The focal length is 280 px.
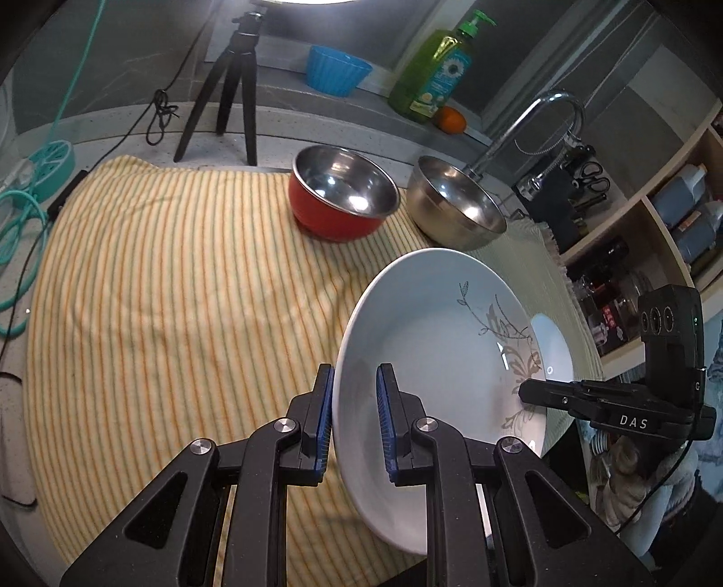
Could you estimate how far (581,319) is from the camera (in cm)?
50.5

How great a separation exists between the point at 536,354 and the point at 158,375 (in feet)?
0.897

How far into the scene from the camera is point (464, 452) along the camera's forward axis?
0.066m

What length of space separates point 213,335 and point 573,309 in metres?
0.692

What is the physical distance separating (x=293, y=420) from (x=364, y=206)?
0.251 meters

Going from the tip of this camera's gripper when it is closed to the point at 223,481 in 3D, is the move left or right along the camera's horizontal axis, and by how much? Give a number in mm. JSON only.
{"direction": "left", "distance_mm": 39}

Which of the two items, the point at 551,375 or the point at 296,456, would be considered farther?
the point at 551,375

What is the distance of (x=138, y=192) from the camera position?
0.196m

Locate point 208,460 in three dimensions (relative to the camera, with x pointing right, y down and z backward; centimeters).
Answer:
(-4.0, 4.4, -5.8)

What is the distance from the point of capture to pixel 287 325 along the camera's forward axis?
0.208 metres

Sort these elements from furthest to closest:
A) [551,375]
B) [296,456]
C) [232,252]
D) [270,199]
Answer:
[551,375] → [270,199] → [232,252] → [296,456]

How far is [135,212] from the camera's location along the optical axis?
18.7 cm

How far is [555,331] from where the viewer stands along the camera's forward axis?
30.3 cm

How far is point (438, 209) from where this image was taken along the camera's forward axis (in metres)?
0.288

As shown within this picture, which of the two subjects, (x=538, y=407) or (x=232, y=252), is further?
(x=232, y=252)

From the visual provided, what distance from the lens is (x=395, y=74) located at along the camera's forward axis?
43.7cm

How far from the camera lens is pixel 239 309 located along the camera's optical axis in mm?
196

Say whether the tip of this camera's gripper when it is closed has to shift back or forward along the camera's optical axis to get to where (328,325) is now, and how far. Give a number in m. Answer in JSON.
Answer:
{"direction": "forward", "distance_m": 0.089}

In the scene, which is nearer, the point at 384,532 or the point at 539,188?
the point at 384,532

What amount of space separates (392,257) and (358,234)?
0.194 feet

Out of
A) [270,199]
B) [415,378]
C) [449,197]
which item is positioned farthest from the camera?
[449,197]

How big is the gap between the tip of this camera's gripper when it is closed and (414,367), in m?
0.044

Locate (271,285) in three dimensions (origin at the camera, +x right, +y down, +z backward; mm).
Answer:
(-69, -12, -217)

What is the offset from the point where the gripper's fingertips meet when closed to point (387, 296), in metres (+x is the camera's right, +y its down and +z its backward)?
(0.016, -0.036, -0.011)

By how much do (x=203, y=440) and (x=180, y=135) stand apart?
431 mm

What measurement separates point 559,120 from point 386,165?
1.790 ft

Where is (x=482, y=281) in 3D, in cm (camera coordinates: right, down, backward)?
(8.8, -1.3, -17.9)
